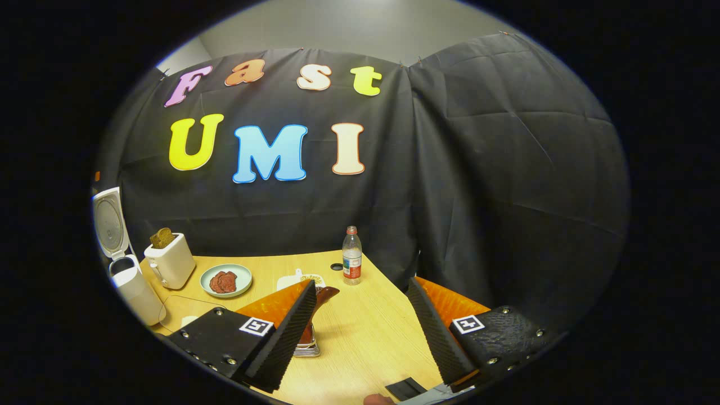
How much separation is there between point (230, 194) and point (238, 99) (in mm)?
561

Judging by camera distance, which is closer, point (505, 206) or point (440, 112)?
point (505, 206)

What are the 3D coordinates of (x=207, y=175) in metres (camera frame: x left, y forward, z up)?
(0.725, 0.614, 0.160)

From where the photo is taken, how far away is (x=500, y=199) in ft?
1.74

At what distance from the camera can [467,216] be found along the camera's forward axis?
66.2 centimetres

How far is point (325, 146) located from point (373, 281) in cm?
71.3

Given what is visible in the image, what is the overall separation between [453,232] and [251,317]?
779 millimetres

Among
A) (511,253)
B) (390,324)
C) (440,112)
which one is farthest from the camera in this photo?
(440,112)

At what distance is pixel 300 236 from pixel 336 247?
7.84 inches

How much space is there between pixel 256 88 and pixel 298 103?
0.28m

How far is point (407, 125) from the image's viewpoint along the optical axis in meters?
0.86

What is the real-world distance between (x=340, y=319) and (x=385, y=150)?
876 mm

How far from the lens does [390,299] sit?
466mm

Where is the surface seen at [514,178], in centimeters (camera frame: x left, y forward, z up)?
(-55.2, 47.1, 11.0)

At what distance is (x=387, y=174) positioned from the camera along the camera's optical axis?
91.4cm

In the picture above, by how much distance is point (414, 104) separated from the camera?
2.838 feet

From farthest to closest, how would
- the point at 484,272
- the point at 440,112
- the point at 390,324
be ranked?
the point at 440,112 > the point at 484,272 > the point at 390,324

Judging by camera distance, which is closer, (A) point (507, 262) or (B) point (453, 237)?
(A) point (507, 262)

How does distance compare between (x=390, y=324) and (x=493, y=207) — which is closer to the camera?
(x=390, y=324)

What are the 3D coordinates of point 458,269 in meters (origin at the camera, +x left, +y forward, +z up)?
(-0.416, 0.657, -0.309)

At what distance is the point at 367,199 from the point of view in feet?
3.10

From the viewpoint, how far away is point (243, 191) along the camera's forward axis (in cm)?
71.2

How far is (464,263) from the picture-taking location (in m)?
0.65
